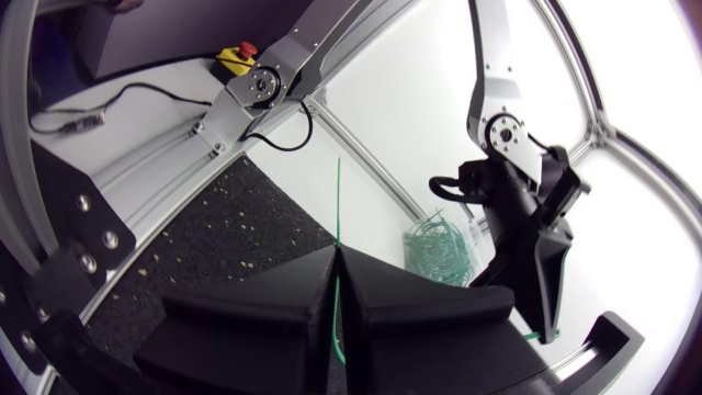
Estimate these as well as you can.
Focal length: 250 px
(1) Depth of the surface at (249, 209) from the viewer, in centimeters?
Solution: 30.3
(2) Camera distance of the surface at (479, 312), in centimeters?
Solution: 3.6
(3) Depth to the surface at (259, 193), please. Answer in centimeters.
Solution: 33.2
(4) Could you check if the surface at (430, 25) is closer to the camera than 100cm?
Solution: yes
